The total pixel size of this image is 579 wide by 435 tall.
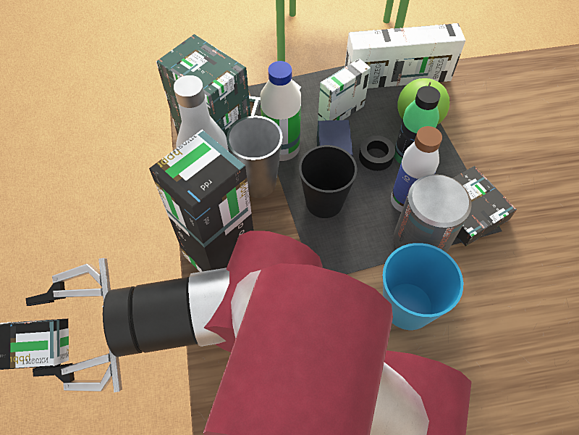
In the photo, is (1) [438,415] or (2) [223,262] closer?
(1) [438,415]

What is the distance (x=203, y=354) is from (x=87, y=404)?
888 millimetres

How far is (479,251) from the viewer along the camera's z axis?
0.697m

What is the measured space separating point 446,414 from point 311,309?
16.0 cm

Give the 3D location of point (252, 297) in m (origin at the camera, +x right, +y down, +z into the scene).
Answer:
(-0.023, 0.051, 0.329)

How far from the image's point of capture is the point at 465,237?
68.9 cm

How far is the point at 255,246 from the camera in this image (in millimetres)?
510

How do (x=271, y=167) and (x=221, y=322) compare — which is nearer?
(x=221, y=322)

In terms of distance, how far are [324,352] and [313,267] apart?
52 mm

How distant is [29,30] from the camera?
2059 mm

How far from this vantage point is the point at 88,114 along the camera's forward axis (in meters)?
1.837

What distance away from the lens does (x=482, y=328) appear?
0.643 metres

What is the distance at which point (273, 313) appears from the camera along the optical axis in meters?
0.305

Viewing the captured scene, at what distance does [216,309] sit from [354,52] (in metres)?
0.469

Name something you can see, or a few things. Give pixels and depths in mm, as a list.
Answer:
- cup (420, 284): 660 mm
- box (205, 199): 504 mm
- bottle (417, 118): 684 mm

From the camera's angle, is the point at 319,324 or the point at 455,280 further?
the point at 455,280

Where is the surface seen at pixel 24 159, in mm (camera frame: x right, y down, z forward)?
(-891, -196, 1740)

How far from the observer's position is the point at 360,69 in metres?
0.752
